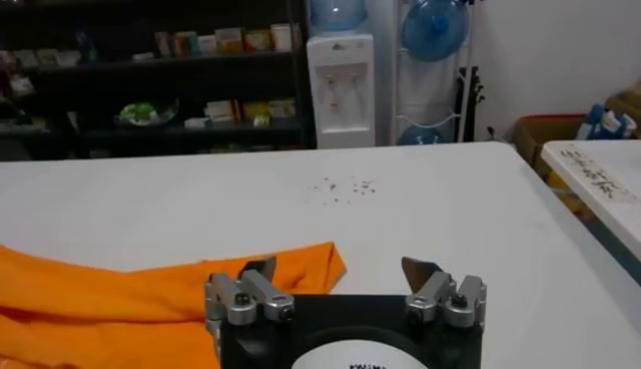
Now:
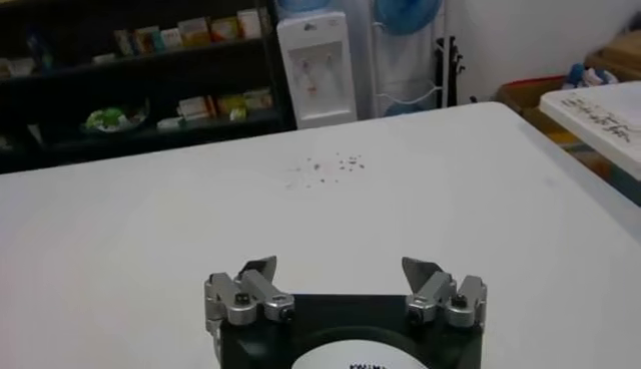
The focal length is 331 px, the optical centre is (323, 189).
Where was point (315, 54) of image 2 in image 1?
[341, 73]
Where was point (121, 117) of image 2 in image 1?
[152, 113]
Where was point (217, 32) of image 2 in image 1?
[250, 42]
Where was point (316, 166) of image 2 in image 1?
[332, 186]
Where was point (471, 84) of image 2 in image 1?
[489, 114]
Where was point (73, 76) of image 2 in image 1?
[112, 70]
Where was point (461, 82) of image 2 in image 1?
[479, 112]
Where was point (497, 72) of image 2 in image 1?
[517, 105]
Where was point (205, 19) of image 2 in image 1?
[241, 29]
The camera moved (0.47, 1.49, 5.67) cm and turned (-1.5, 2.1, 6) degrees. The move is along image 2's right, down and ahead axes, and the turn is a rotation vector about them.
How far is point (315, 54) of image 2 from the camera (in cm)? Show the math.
In image 1: (341, 73)
Lens distortion: small
Without the rotation = (341, 73) rotated by (1.5, -2.1, -6) degrees = (316, 63)
Shift in y = 63 - 54 = 9 px, too small to triangulate
Estimated depth ≈ 145.4 cm
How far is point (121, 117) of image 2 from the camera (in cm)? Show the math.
In image 1: (152, 113)
Lens distortion: small
Without the rotation = (152, 113) rotated by (1.5, -2.1, -6) degrees = (128, 122)
Shift in x = 128 - 121 = 7 px, too small to triangulate
Estimated depth ≈ 172.5 cm
